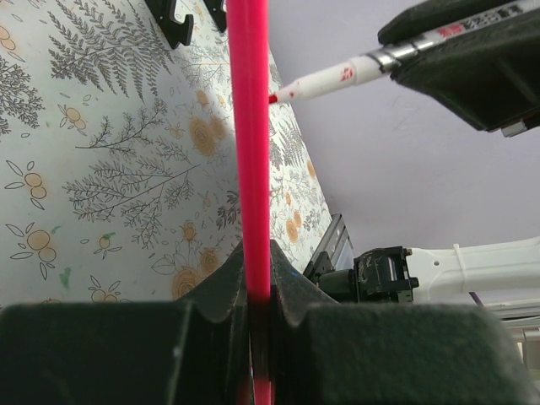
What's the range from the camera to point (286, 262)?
approximately 0.111 meters
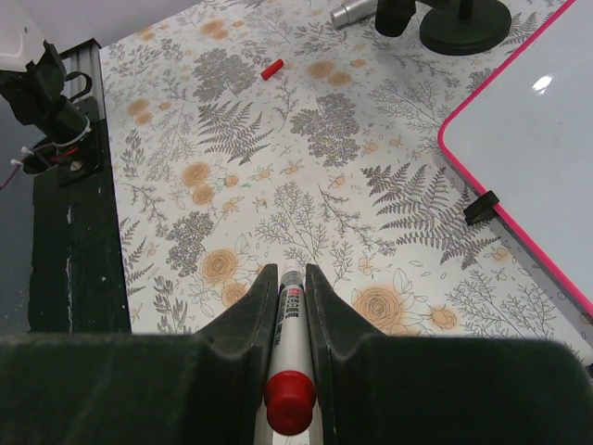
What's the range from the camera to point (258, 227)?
approximately 0.408 meters
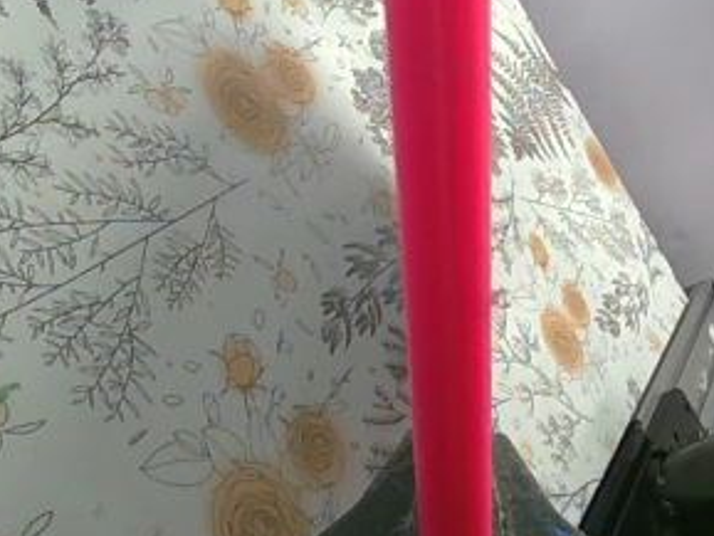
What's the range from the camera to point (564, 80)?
approximately 0.754 meters
